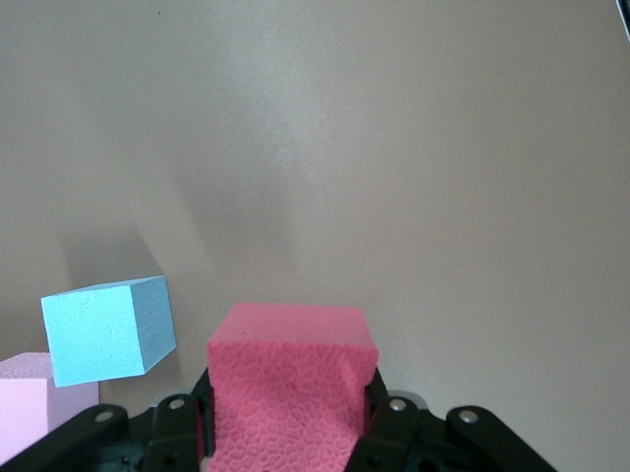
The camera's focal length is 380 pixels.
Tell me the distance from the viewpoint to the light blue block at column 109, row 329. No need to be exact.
10 inches
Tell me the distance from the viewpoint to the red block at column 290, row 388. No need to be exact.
5 inches
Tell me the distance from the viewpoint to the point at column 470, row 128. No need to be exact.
12 inches
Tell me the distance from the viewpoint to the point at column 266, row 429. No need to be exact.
5 inches
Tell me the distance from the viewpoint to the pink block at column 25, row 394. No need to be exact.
10 inches
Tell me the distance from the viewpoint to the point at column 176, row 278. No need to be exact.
12 inches
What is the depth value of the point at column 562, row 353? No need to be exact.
12 inches
